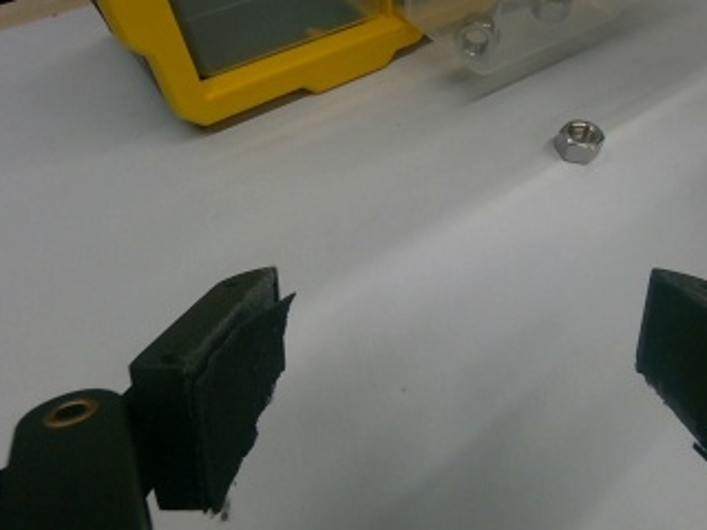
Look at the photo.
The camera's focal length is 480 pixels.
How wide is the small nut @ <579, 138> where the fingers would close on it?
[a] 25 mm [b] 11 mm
a
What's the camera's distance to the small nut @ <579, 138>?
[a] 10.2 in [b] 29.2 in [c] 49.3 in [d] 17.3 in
a
